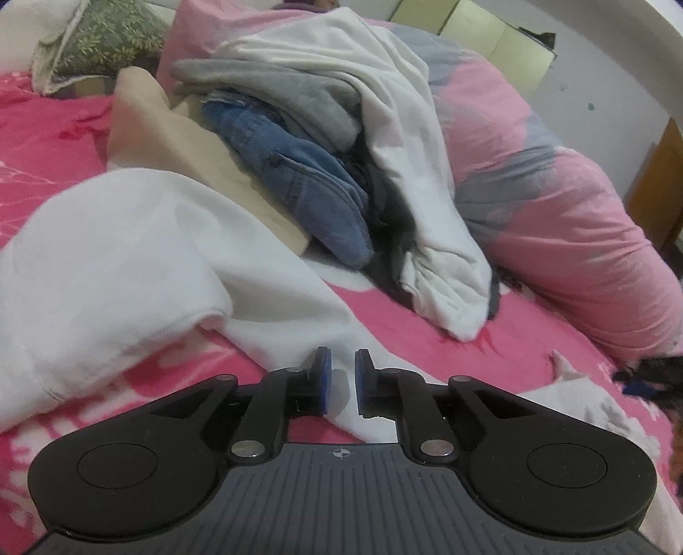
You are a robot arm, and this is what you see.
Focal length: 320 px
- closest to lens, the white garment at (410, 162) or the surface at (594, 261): the white garment at (410, 162)
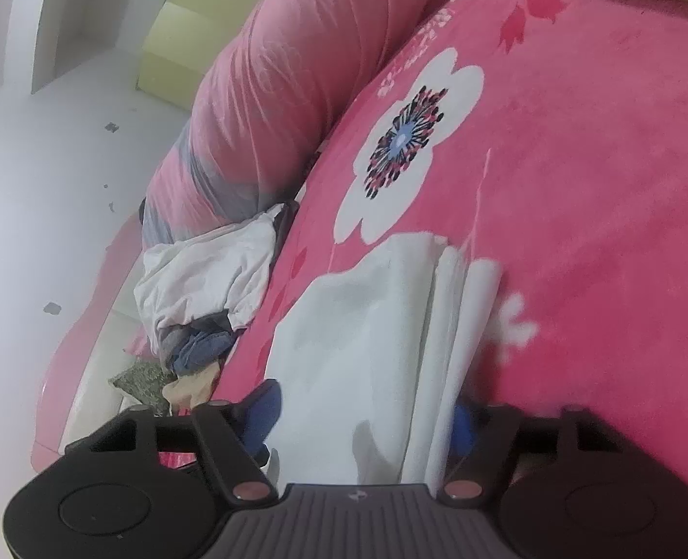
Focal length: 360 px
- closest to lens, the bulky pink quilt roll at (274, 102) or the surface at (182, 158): the bulky pink quilt roll at (274, 102)
